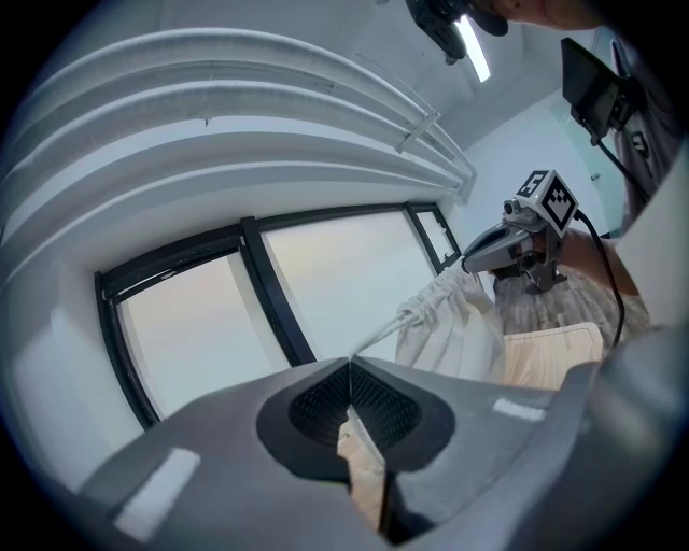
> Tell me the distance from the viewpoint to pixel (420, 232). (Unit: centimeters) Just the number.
168.5
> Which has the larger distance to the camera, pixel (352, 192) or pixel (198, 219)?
pixel (352, 192)
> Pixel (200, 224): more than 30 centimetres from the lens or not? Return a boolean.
True
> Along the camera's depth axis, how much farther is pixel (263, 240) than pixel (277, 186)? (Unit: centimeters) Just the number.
19.9
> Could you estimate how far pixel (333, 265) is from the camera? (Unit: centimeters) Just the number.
105.1
